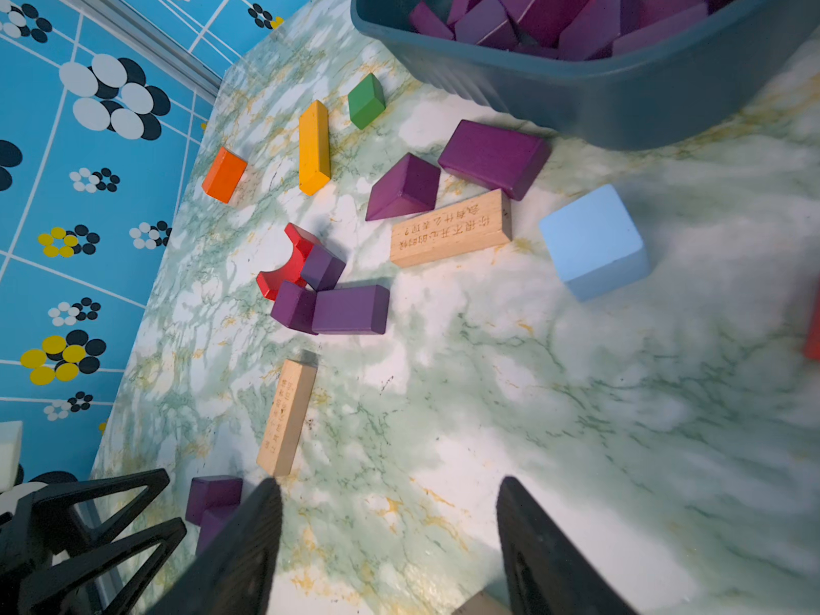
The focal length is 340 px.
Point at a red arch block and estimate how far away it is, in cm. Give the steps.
Location: (304, 240)
Edges: (270, 300), (308, 233)
Span in the image = √((308 − 270)² + (300 − 233)²) = 77 px
True span ≈ 5.9 cm
Distance from the camera = focal length × true span / span in the image = 340 × 5.9 / 77 = 26.1 cm
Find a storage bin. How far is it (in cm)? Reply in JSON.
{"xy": [642, 99], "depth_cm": 12.0}
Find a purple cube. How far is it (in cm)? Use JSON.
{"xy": [491, 157], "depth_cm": 19.1}
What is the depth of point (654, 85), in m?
0.113
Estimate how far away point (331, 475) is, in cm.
22.1
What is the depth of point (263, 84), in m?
0.478
